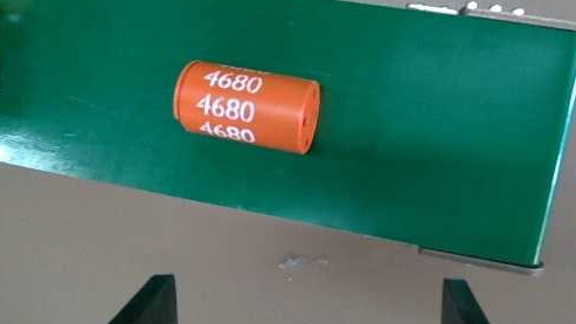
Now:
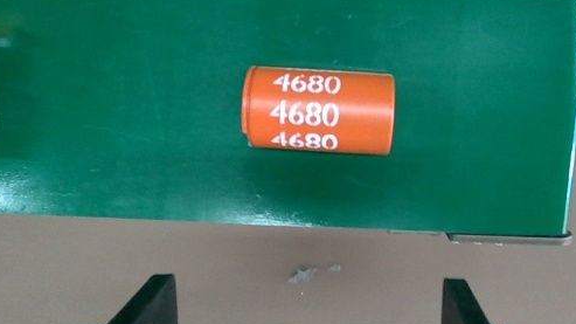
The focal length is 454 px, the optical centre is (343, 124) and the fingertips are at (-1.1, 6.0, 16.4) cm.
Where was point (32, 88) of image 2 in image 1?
[29, 59]
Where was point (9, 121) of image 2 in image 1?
[10, 84]
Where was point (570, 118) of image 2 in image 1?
[553, 151]
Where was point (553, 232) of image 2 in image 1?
[523, 261]
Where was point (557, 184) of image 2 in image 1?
[532, 214]
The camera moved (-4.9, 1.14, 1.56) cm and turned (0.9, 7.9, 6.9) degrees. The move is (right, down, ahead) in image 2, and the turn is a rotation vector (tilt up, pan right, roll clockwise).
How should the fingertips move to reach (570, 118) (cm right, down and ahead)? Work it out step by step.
Same point in image 1: (553, 151)
Lens distortion: small
Without the rotation = (553, 151) rotated by (-0.9, -7.9, -6.9) degrees = (483, 136)
Shift in x = 483 - 570 = -87 px
Pixels from centre = 483 - 343 = 140 px
Depth = (focal length · move right - pixels from centre · move ahead) / shift = (454 · (-4.9) - 140 · 1.56) / (-87) = (-2224.6 - 218.4) / (-87) = -2443 / (-87) = 28.1 cm
Right of the camera ≈ 14.3 cm
Down from the camera ≈ -0.4 cm
From the fingertips = (right, down, depth) - fingertips = (14.3, -0.4, 28.1) - (-1.1, 6.0, 16.4) = (15.4, -6.4, 11.7) cm
Is that point where the fingertips would close? no
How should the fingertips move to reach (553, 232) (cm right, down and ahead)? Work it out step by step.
Same point in image 1: (523, 261)
Lens distortion: small
Without the rotation = (523, 261) rotated by (-0.9, -7.9, -6.9) degrees = (469, 244)
Shift in x = 469 - 553 = -84 px
Pixels from centre = 469 - 343 = 126 px
Depth = (focal length · move right - pixels from centre · move ahead) / shift = (454 · (-4.9) - 126 · 1.56) / (-84) = (-2224.6 - 196.56) / (-84) = -2421.16 / (-84) = 28.8 cm
Right of the camera ≈ 13.5 cm
Down from the camera ≈ 6.9 cm
From the fingertips = (right, down, depth) - fingertips = (13.5, 6.9, 28.8) - (-1.1, 6.0, 16.4) = (14.6, 0.9, 12.4) cm
Is that point where the fingertips would close? no
